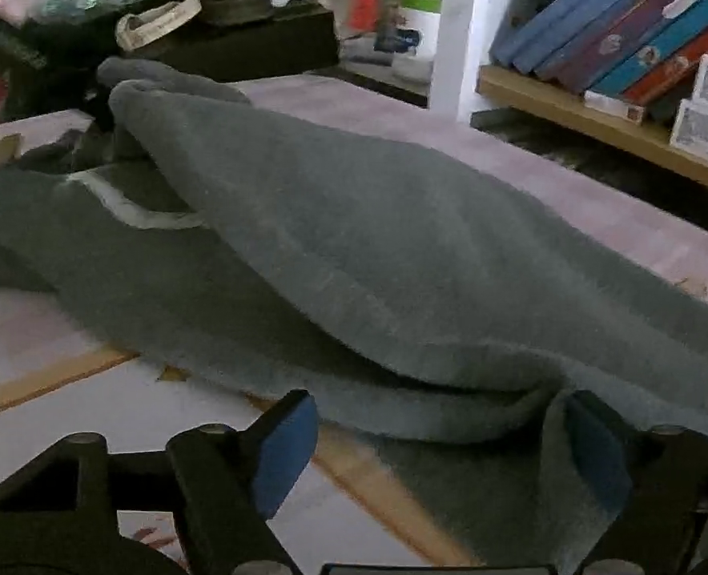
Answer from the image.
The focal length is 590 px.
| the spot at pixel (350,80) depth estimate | 27 in |
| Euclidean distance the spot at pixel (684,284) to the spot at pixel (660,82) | 9 in |
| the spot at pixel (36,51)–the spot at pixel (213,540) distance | 24 in |
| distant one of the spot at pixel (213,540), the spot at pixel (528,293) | the spot at pixel (528,293) |
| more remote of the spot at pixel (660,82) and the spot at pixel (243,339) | the spot at pixel (660,82) |
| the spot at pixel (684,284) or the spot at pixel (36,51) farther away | the spot at pixel (36,51) |
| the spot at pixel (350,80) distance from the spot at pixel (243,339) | 22 in |
